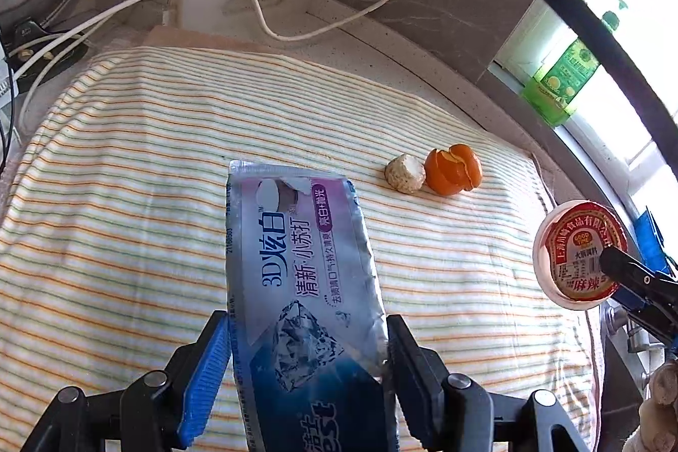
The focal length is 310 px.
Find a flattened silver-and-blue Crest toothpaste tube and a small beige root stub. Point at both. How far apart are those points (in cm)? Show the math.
Flattened silver-and-blue Crest toothpaste tube: pixel (311, 341), depth ≈ 10.3 cm
Small beige root stub: pixel (405, 174), depth ≈ 24.8 cm
Difference across the image ≈ 12.2 cm
Depth difference = 24.8 - 10.3 = 14.5 cm
Straight-line distance = sqrt(difference across the image^2 + depth difference^2) = sqrt(12.2^2 + 14.5^2) = 18.9 cm
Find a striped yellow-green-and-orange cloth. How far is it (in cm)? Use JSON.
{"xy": [111, 245], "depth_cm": 16.7}
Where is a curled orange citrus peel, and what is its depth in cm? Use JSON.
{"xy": [454, 170], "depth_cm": 25.4}
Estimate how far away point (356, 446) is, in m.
0.09
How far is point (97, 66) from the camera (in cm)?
22.7
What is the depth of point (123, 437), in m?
0.05
